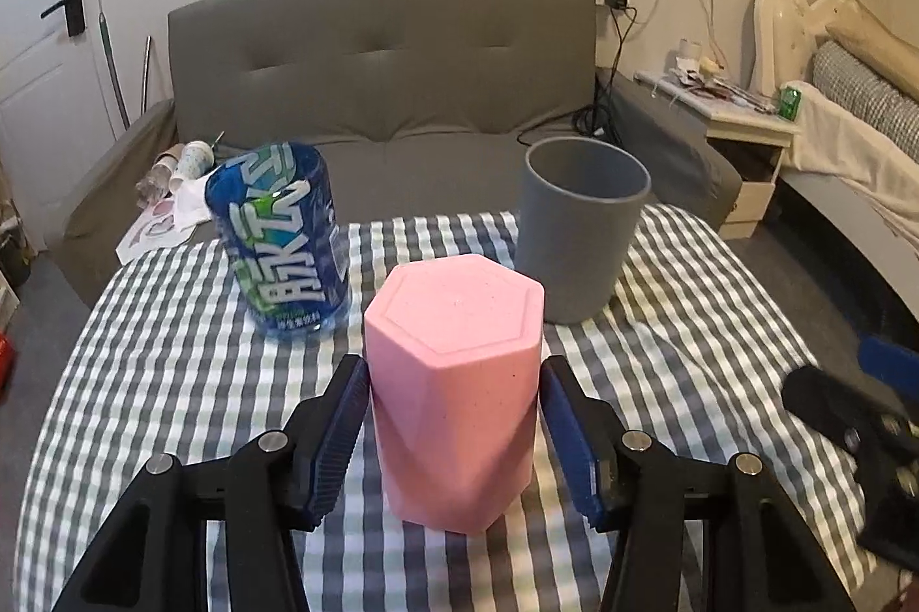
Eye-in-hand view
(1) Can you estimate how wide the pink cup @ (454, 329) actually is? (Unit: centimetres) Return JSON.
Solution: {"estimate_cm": 4.6}
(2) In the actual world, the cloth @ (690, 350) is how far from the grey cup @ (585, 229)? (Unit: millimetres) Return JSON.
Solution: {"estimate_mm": 124}
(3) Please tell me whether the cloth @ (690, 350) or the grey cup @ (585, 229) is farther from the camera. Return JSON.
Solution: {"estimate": "cloth"}
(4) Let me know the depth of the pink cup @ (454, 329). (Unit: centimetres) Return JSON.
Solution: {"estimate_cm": 10.0}
